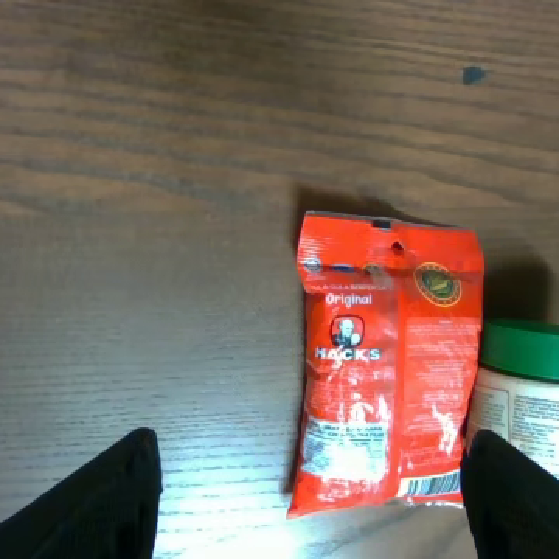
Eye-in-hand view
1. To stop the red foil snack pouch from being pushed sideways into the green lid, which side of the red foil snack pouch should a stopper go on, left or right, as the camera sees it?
right
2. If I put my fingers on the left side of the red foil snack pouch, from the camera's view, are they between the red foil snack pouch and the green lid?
no
